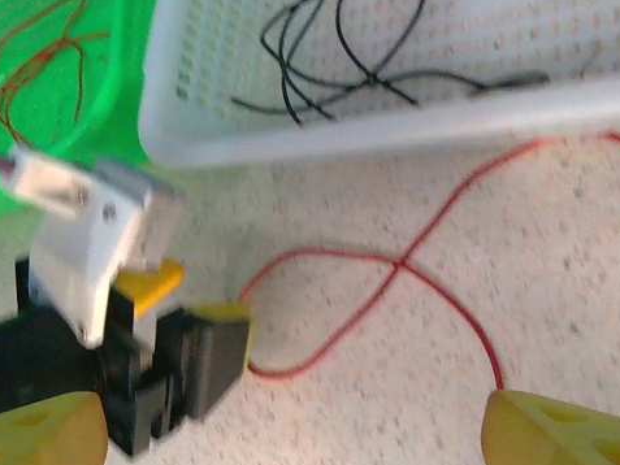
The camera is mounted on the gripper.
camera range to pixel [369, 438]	27.8 centimetres
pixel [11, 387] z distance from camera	19.0 centimetres
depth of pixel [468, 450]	25.4 centimetres
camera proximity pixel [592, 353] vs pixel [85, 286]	pixel [85, 286]
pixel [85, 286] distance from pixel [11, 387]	4.7 centimetres
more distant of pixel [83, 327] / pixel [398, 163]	pixel [398, 163]
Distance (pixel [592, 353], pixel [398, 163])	14.5 centimetres
